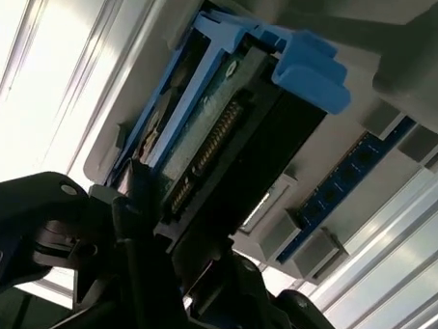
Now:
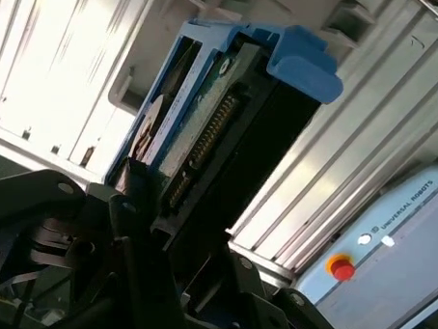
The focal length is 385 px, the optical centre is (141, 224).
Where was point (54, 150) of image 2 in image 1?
hidden
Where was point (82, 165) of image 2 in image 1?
hidden
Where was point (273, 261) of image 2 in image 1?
out of view
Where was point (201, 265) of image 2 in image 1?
moved
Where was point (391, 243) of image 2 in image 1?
out of view
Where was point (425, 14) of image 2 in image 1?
out of view
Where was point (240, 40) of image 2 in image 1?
on the gripper
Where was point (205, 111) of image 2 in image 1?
moved
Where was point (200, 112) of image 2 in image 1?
moved
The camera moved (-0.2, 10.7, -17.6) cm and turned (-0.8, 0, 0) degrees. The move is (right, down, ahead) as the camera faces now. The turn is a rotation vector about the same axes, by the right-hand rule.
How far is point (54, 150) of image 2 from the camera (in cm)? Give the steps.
Match in image 1: hidden, so can't triangulate
Estimated depth ≈ 49.9 cm
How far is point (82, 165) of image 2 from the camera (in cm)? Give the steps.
Match in image 1: hidden, so can't triangulate
Estimated depth ≈ 50.9 cm
